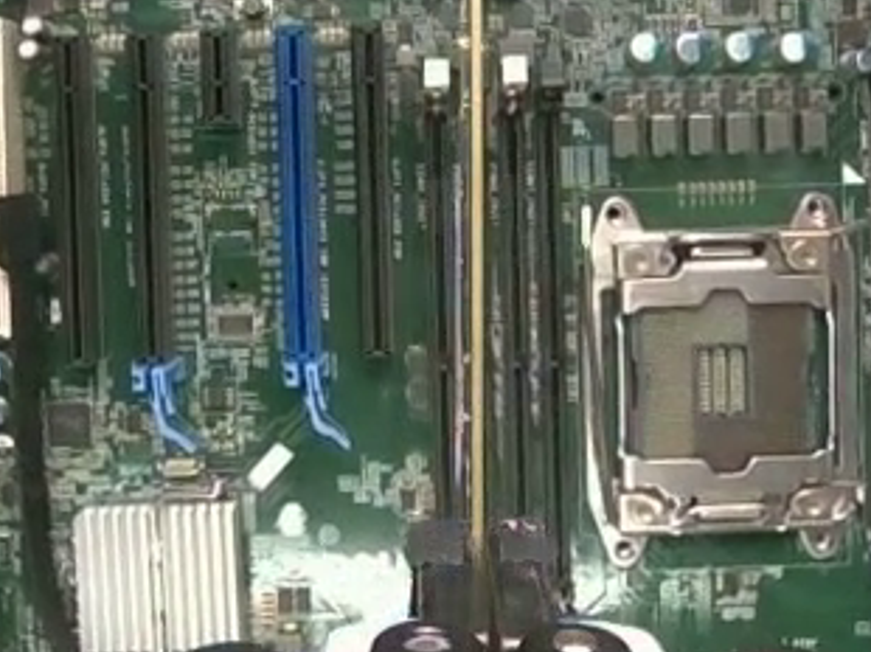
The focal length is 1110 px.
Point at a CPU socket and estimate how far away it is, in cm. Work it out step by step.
Location: (715, 330)
Edges: (716, 231), (725, 532)
Span in pixels = sqrt((725 - 716)**2 + (532 - 231)**2) = 301 px
Real span ~ 8.4 cm
Distance from the camera = focal length * real span / span in pixels = 1110 * 8.4 / 301 = 31.0 cm
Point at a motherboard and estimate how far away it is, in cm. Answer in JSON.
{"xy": [602, 212], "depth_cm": 30.9}
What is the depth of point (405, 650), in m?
0.108
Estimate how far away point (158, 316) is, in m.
0.301
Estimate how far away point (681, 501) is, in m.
0.309
